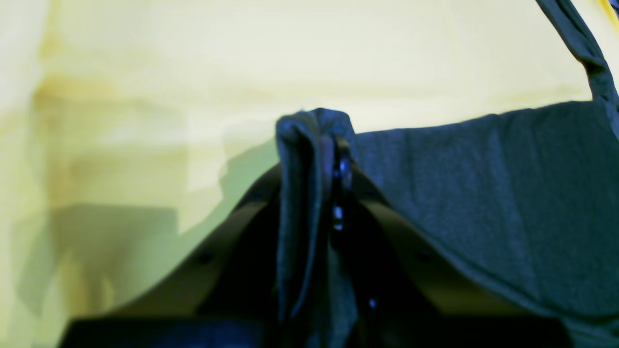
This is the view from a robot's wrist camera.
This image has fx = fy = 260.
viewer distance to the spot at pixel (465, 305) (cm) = 5.2
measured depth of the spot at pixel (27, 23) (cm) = 10.3
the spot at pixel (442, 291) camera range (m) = 0.055
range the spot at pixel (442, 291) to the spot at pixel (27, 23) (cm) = 17.3
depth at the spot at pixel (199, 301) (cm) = 5.2
